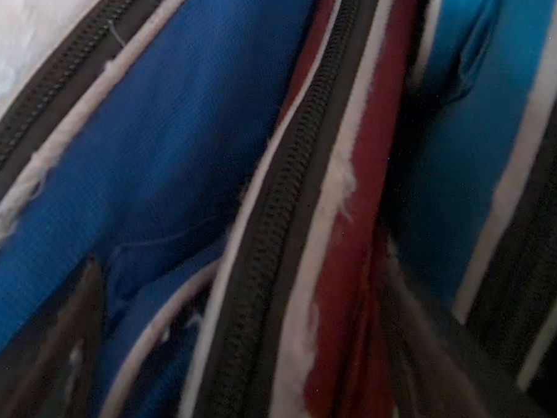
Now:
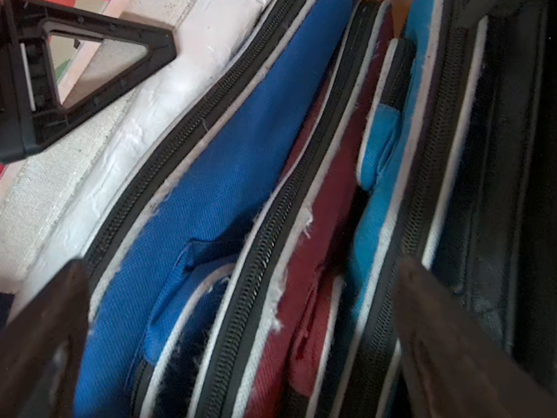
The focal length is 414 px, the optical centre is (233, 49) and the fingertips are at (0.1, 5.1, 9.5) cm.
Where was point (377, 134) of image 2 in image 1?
[457, 5]
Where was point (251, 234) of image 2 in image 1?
[242, 215]
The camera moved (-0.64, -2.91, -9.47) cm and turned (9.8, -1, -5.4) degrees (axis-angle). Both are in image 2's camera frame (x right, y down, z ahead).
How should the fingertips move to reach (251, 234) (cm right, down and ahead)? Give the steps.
Match in image 1: (242, 215)
Lens distortion: small, but non-square pixels can throw off triangulation
Depth by eye ~ 18.5 cm
Right of the camera ~ 0.8 cm
Down from the camera ~ 7.7 cm
Offset = (right, down, depth) - fingertips = (0.8, 7.7, 18.5) - (0.1, 5.1, 9.5) = (0.7, 2.6, 9.0) cm
Between the fingers? no
